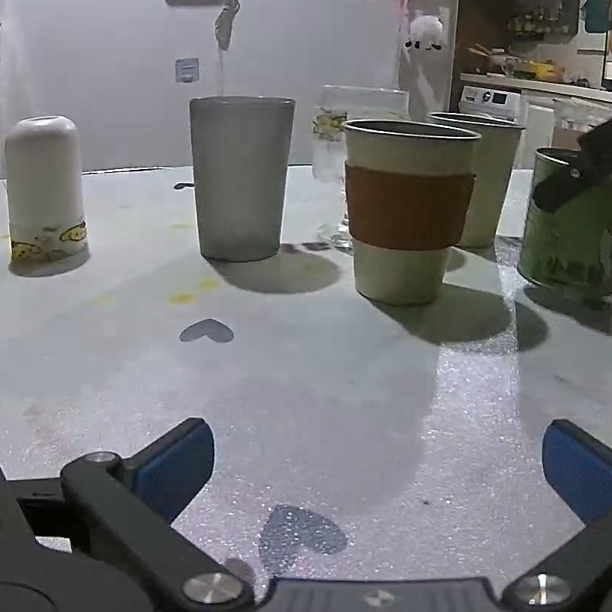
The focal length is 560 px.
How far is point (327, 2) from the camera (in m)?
1.209
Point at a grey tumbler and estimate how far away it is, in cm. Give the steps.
Location: (241, 176)
Endpoints: (193, 179), (286, 179)
Span in pixels = 286 - 193 = 93 px
Actual span ≈ 6.5 cm
Distance = focal length · actual span / span in pixels = 560 · 6.5 / 93 = 39.1 cm
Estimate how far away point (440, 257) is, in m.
0.334
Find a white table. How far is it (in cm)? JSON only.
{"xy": [79, 387], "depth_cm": 22.7}
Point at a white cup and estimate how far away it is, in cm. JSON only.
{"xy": [45, 194], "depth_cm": 35.2}
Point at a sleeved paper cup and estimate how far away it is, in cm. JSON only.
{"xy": [407, 215], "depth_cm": 31.1}
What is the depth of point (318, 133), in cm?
41.1
